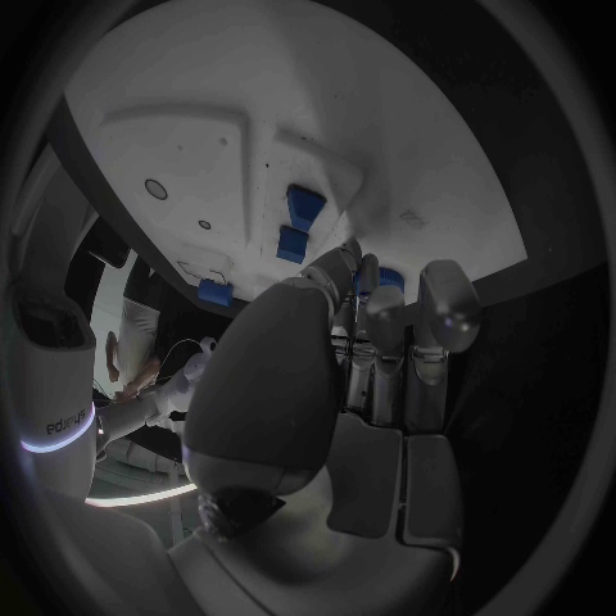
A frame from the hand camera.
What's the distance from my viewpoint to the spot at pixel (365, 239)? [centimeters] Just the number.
13.5

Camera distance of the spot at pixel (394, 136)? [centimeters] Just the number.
6.3

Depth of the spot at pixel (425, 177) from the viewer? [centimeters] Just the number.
7.6

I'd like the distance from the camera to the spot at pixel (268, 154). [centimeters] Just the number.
8.5

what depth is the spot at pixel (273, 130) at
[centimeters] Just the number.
7.2

